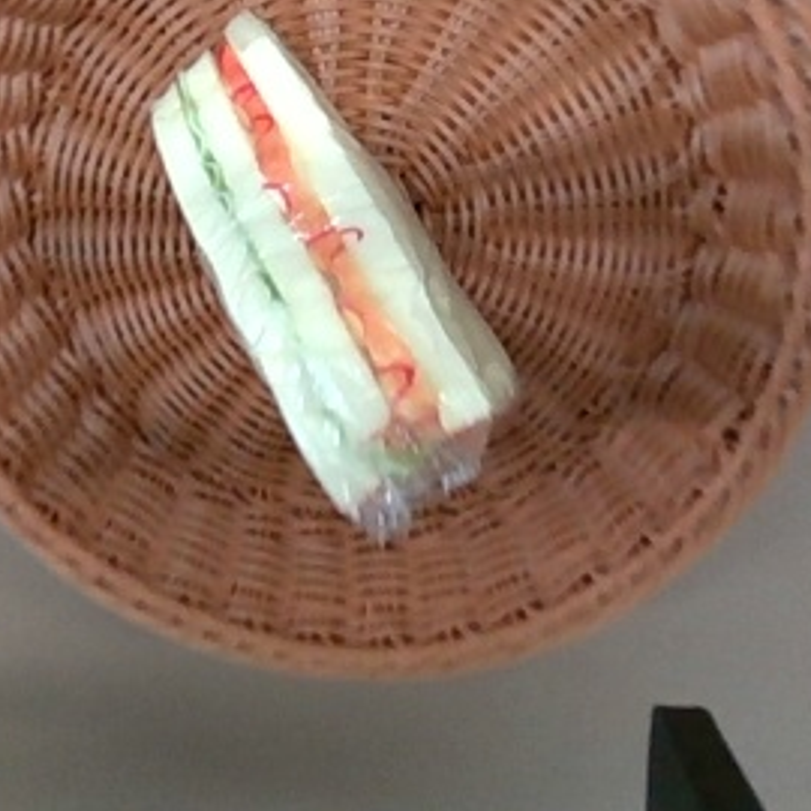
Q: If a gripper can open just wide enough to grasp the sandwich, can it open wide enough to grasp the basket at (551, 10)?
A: no
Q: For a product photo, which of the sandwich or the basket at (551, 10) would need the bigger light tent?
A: the basket
